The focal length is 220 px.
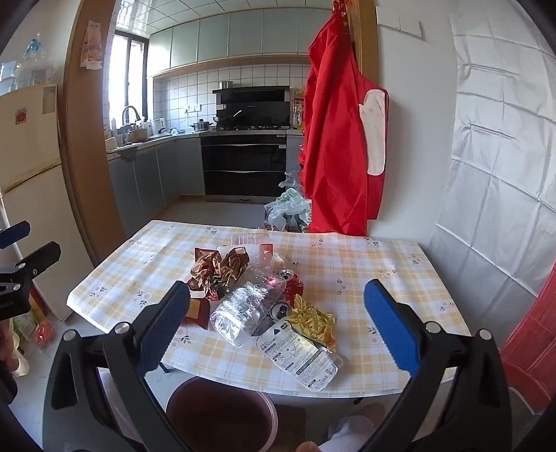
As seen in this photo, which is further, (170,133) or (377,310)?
(170,133)

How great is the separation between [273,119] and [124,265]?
2.210 m

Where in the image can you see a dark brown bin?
(220,415)

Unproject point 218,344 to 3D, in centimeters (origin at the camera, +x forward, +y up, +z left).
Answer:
(41.0, -25.9, 12.9)

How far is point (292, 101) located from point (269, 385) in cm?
256.7

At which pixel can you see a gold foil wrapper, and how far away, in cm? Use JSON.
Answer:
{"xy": [312, 319], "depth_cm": 43.7}

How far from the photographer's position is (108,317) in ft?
1.362

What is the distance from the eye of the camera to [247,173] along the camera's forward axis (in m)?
2.190

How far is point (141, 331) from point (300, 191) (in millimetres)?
1549

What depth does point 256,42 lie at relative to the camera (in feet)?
5.527

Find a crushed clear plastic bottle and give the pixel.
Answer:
(246, 310)

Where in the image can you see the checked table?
(383, 278)

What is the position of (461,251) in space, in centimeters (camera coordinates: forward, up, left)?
(61.8, -10.3, -71.3)

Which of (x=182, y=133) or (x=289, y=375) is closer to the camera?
(x=289, y=375)

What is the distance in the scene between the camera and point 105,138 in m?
1.342

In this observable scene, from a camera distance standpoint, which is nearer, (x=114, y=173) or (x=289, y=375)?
(x=289, y=375)

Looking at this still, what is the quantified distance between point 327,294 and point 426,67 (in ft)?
2.742

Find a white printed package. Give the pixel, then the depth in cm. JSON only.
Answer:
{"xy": [298, 353], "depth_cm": 37.6}

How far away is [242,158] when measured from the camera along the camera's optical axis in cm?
211.4

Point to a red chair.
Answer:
[534, 342]

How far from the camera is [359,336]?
1.395 feet

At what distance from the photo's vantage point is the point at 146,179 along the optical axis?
1.674 metres

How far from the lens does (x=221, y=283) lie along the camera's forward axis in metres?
0.461
